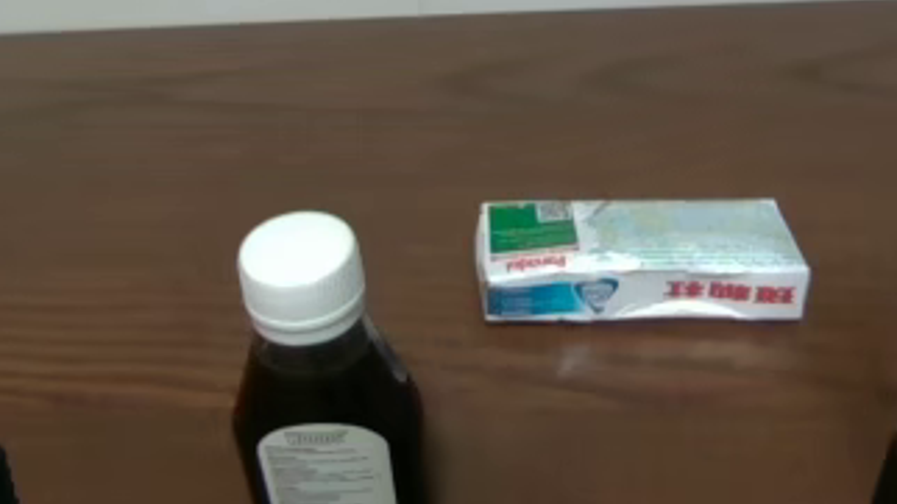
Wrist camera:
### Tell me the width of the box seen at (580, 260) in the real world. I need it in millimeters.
46 mm

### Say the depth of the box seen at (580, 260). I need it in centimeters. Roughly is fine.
34 cm

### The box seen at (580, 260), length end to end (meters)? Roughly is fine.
0.12 m

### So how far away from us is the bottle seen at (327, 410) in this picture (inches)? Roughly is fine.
9 in

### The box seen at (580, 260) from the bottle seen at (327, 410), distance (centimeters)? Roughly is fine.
14 cm

